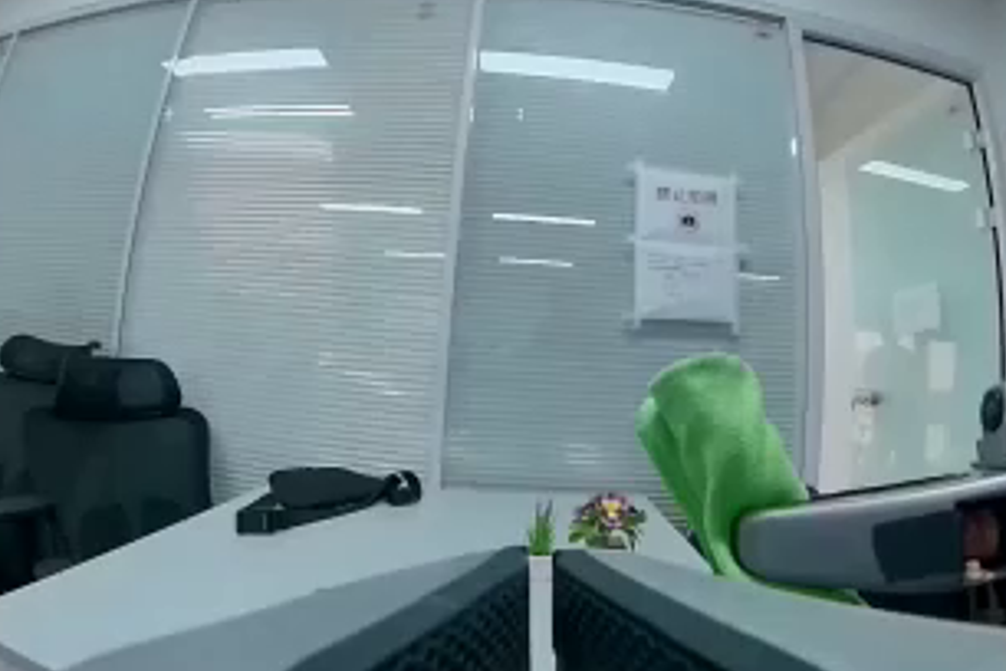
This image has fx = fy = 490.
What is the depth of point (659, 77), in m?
1.474
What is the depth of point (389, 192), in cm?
139.7
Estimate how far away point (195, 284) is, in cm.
134.3
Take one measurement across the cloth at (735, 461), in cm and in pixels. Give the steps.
Actual size ~ 4.9 cm
Edge pixels: (672, 497), (781, 435)
Size in the image = sqrt((781 - 672)**2 + (497 - 435)**2) = 125 px
